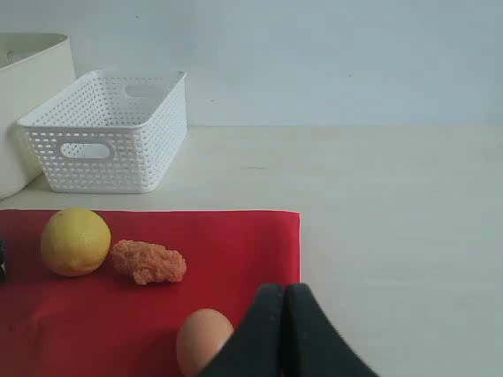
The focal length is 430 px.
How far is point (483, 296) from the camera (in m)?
0.375
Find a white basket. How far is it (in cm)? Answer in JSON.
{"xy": [109, 136], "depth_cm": 47.3}
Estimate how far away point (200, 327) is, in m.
0.301
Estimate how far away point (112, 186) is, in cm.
51.4
